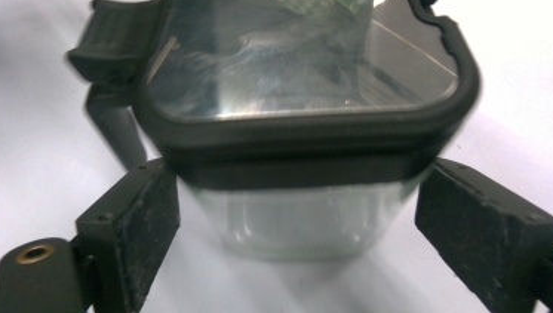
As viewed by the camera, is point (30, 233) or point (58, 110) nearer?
point (30, 233)

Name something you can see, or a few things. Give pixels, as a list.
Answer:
- container [300, 70]

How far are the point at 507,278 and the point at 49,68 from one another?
0.26m

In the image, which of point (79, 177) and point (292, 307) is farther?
point (79, 177)

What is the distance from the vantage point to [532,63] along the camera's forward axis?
7.24 inches

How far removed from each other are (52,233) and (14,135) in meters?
0.07

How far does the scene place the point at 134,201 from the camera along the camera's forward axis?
0.07 metres

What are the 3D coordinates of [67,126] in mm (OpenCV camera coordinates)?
(-121, -17, 183)

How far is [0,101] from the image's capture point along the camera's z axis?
0.20m

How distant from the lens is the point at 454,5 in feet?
0.71

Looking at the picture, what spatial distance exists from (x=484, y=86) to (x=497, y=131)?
0.099ft

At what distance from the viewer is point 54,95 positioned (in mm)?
197

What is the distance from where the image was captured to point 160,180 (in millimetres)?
82

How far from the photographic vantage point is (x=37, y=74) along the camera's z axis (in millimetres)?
208

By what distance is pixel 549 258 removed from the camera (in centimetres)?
6.2

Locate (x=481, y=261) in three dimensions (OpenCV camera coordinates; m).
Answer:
(0.045, 0.023, 0.070)

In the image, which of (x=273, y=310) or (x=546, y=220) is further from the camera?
(x=273, y=310)

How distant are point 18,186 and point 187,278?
10.7 centimetres
